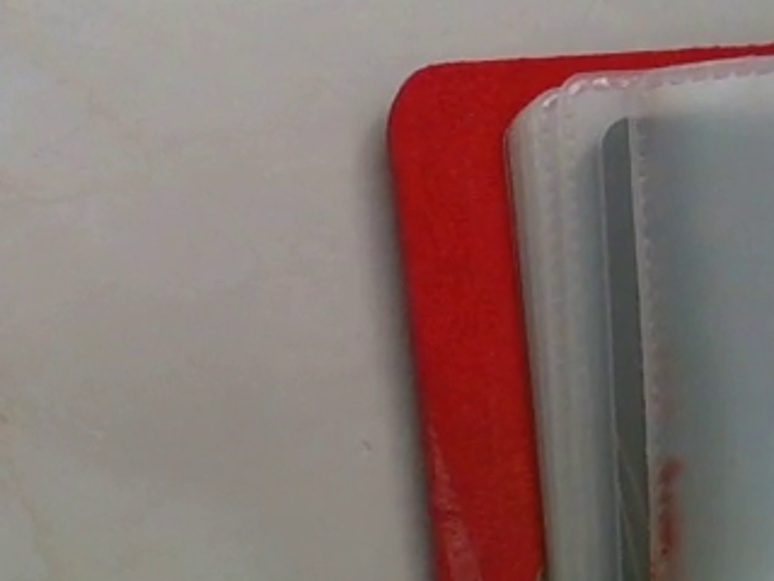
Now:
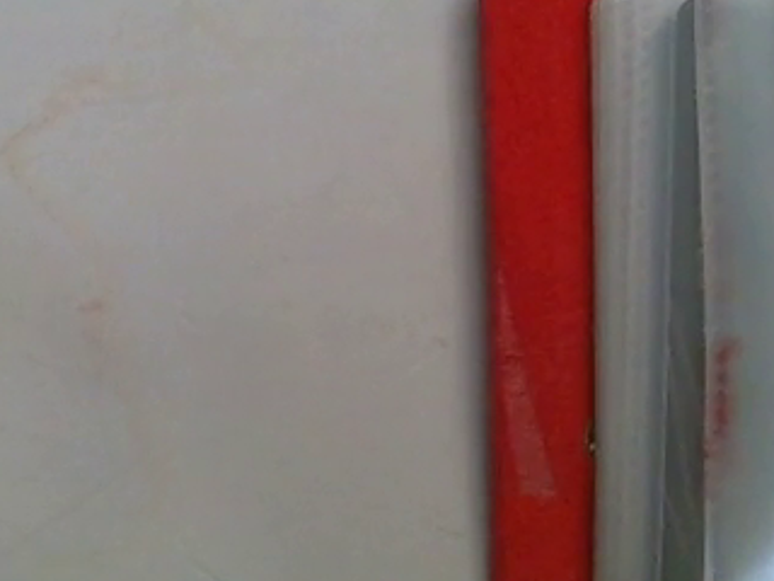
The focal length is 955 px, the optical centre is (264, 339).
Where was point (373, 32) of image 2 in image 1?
[287, 125]
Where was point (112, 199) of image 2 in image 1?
[16, 307]
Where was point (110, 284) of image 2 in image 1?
[14, 396]
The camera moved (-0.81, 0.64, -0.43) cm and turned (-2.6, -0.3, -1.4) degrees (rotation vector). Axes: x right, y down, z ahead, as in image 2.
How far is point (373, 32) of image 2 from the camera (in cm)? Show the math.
Same point in image 1: (287, 125)
Lens distortion: small
Corrected for the turn = (287, 125) rotated by (2.6, 0.3, 1.4) degrees = (298, 80)
Shift in x = 298 - 373 = -75 px
Pixels from centre = 298 - 264 = 34 px
Depth = (focal length · move right - pixels from centre · move ahead) / shift = (955 · (-0.81) - 34 · (-0.43)) / (-75) = (-773.55 - (-14.62)) / (-75) = -758.93 / (-75) = 10.1 cm
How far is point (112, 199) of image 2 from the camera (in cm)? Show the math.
Same point in image 1: (16, 307)
Lens distortion: small
Corrected for the turn = (16, 307) rotated by (2.6, 0.3, 1.4) degrees = (22, 258)
Shift in x = 22 - 112 = -90 px
Pixels from centre = 22 - 264 = -242 px
Depth = (focal length · move right - pixels from centre · move ahead) / shift = (955 · (-0.81) - (-242) · (-0.43)) / (-90) = (-773.55 - 104.06) / (-90) = -877.61 / (-90) = 9.8 cm
